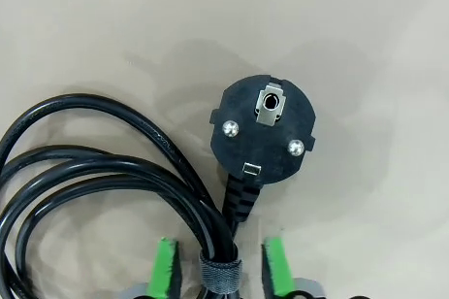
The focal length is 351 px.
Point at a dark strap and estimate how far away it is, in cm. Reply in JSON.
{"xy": [220, 275], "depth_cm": 14.1}
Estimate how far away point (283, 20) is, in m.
0.129
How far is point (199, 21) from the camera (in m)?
0.128
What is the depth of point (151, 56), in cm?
13.2
